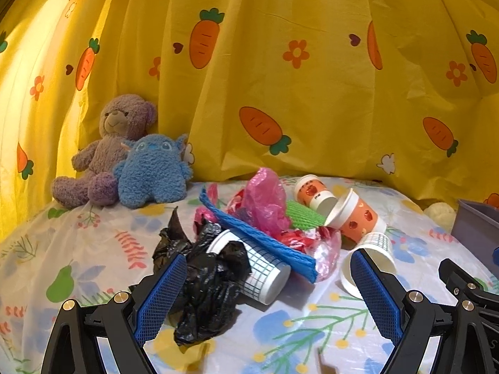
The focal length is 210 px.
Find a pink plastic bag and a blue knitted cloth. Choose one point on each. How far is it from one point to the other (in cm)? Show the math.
Pink plastic bag: at (262, 202), depth: about 27.9 cm
Blue knitted cloth: at (303, 264), depth: about 18.8 cm
Offset in the image plane: about 6.7 cm
Depth offset = 27.9 - 18.8 = 9.1 cm
Distance = sqrt(offset in the image plane^2 + depth offset^2) = sqrt(6.7^2 + 9.1^2) = 11.3 cm
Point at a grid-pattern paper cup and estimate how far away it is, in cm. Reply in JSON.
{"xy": [270, 273], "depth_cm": 19.8}
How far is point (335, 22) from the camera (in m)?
0.354
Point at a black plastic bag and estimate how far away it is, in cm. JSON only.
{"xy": [205, 302], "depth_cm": 16.6}
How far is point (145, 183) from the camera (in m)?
0.421
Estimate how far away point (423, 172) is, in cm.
54.3
